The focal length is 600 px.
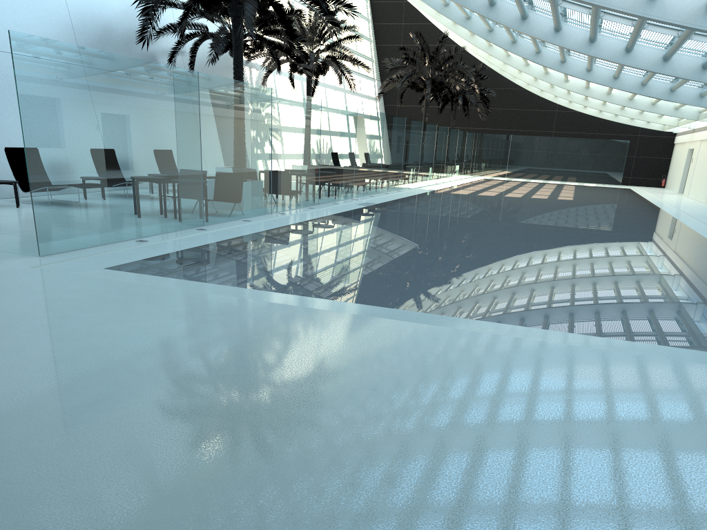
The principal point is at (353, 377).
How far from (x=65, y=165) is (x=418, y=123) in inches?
773

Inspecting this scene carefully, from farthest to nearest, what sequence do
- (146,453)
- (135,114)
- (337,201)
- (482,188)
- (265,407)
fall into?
(482,188), (337,201), (135,114), (265,407), (146,453)

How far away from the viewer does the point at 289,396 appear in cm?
407

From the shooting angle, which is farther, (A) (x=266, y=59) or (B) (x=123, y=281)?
(A) (x=266, y=59)

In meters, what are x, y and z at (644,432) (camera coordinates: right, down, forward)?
(1.85, 0.35, 3.83)

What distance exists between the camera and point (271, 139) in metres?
13.4

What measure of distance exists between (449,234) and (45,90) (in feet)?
25.3

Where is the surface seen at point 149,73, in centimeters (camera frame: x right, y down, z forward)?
(-317, -472, 937)

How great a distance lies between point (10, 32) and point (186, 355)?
17.2ft

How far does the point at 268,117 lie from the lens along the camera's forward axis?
1311 cm

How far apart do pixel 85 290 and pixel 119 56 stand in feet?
14.3

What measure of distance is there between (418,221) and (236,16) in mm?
6025

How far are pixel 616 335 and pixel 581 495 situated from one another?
3.47m

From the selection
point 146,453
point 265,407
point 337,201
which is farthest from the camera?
point 337,201

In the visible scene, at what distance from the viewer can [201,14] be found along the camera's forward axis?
17.1 meters

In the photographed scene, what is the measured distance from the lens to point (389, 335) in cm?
551

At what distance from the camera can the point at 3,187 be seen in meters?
14.0

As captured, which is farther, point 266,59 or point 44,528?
point 266,59

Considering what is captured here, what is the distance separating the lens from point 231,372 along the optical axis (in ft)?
14.6

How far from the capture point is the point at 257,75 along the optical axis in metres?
25.4

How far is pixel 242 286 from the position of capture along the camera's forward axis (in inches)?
284

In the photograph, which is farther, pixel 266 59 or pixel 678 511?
pixel 266 59

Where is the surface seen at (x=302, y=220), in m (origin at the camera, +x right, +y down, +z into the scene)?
(-1.13, -3.49, 13.43)
